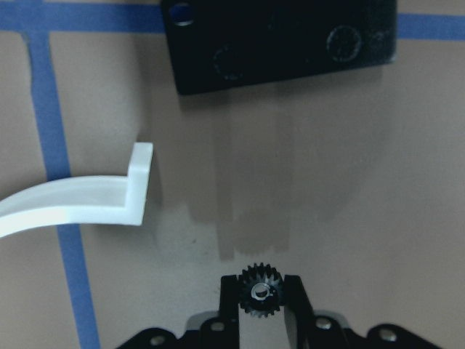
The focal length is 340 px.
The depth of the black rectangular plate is 124 millimeters.
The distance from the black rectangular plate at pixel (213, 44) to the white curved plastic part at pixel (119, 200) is 69 millimeters.
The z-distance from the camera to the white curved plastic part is 130 millimeters.
